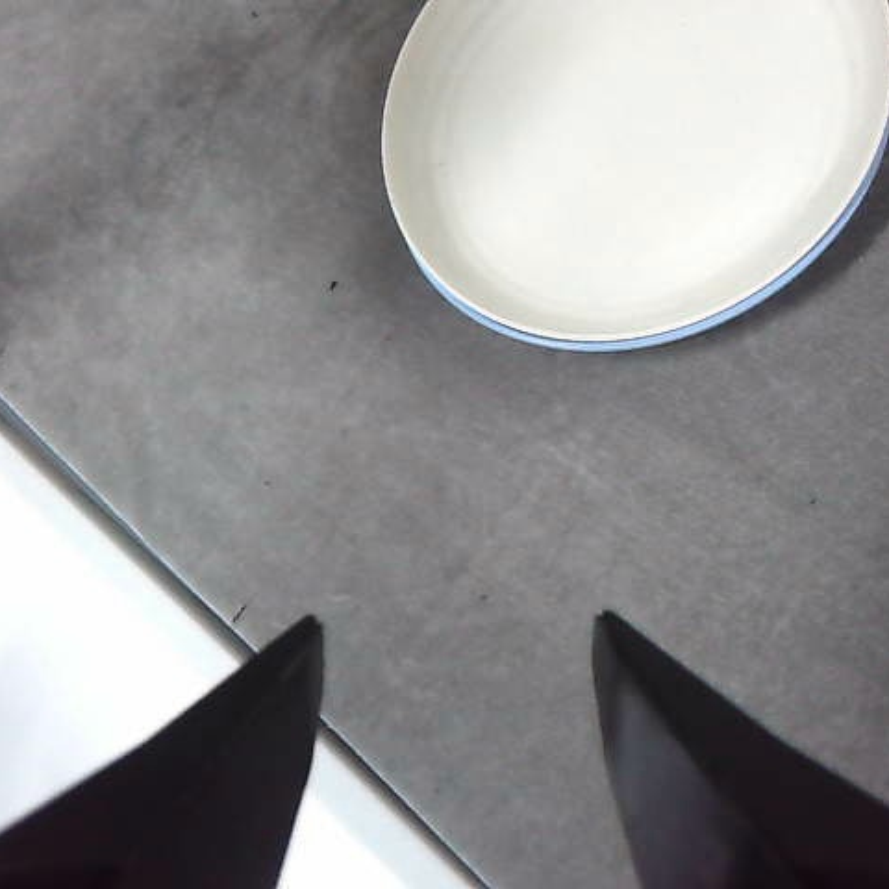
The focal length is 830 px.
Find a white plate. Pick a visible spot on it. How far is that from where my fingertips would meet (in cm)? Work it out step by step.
Where the fingertips would meet: pixel (460, 642), depth ≈ 12.3 cm
White plate: pixel (643, 156), depth ≈ 34.9 cm
Ahead = object depth - fingertip depth = 34.9 - 12.3 = 22.6 cm
Right of the fingertips ≈ 7.8 cm
Down from the fingertips ≈ -14.9 cm
Total distance = sqrt(ahead^2 + right^2 + down^2) = sqrt(22.6^2 + 7.8^2 + (-14.9)^2) = 28.2 cm
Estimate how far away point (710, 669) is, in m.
0.298
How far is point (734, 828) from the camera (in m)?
0.074
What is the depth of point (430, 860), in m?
0.315
